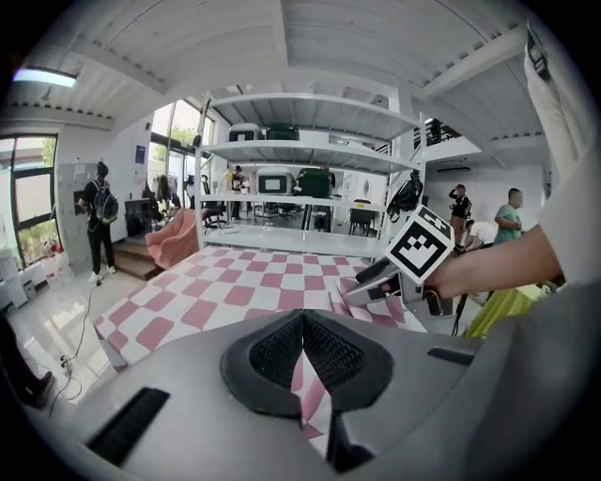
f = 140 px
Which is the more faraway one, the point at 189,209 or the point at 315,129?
The point at 189,209 is deeper.
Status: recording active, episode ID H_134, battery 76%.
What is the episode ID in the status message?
The episode ID is H_134.
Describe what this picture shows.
A fisheye view over a gripper's dark jaws shows a table with a pink-and-white checked cloth in front of white shelves, with a person's arm on the right and other people around a bright room.
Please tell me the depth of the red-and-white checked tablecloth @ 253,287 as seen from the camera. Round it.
Approximately 40 cm.
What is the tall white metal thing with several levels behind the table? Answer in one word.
Shelf
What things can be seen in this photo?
There is a checked cloth on a table, a white metal shelving unit holding cases, a gripper with a black-and-white marker, a backpack, windows and several people.
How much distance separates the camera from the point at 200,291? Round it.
It's about 34 cm away.
